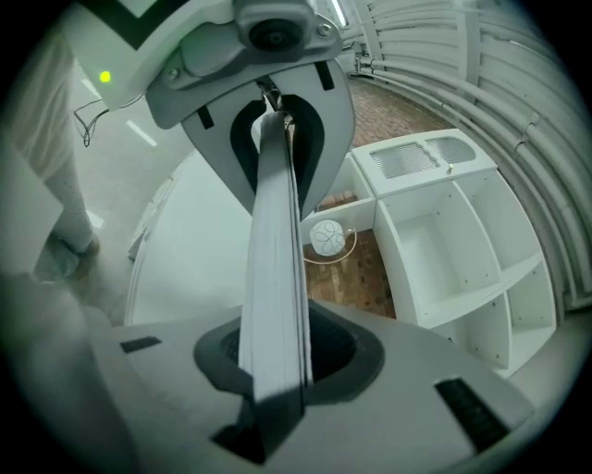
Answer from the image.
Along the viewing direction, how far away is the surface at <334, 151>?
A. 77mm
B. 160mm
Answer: A.
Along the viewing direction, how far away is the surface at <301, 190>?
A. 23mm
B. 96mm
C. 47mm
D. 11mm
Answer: B.
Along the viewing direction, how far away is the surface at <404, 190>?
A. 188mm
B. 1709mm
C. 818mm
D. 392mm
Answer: D.
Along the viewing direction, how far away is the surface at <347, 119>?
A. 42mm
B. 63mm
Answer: B.
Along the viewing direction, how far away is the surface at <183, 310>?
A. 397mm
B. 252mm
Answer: B.
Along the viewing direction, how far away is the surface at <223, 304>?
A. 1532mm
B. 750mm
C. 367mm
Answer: C.
